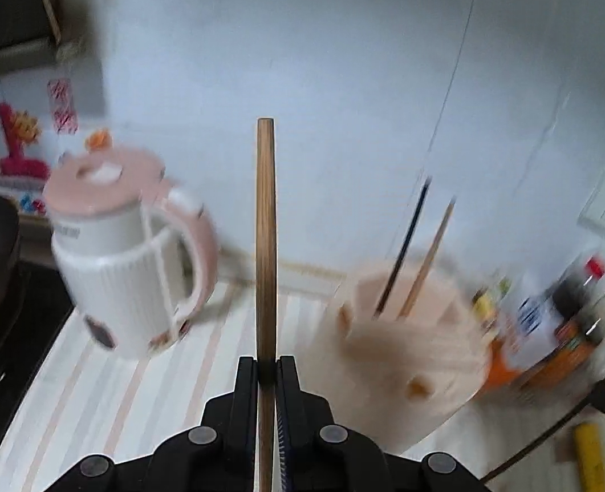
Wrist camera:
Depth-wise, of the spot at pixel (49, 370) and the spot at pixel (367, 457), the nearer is the spot at pixel (367, 457).
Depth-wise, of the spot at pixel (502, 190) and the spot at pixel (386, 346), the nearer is the spot at pixel (386, 346).
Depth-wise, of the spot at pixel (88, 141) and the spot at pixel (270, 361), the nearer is the spot at pixel (270, 361).
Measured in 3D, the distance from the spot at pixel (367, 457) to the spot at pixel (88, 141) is 45.9 cm.
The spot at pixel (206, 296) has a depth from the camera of 33.8 cm.
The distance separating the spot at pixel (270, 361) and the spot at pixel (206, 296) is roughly 23.7 cm.
